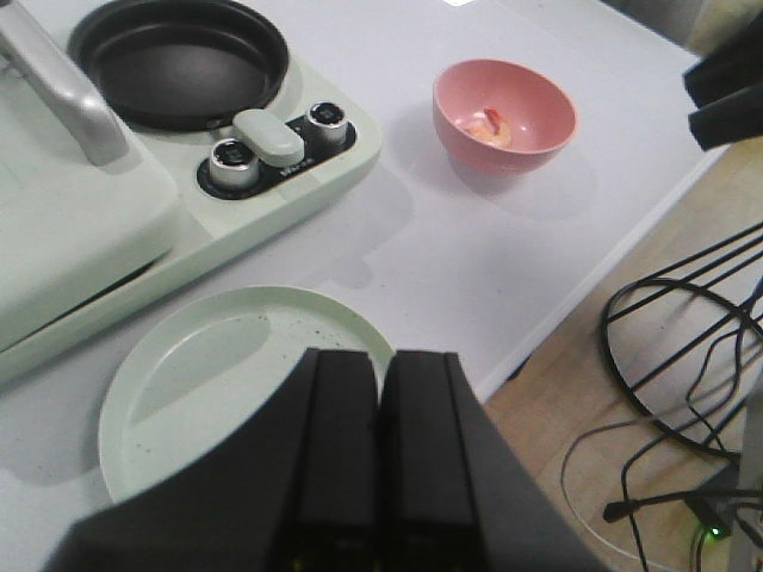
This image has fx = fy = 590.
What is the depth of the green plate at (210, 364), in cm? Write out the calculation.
True size ≈ 17.2 cm
Opposite edges: (99, 428), (352, 310)
Size in pixels = √((352 − 99)² + (428 − 310)²) = 279 px
Distance = focal length × true size / size in pixels = 590 × 17.2 / 279 = 36.4 cm
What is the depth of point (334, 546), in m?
0.070
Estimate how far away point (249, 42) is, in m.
0.522
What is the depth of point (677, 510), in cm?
137.5
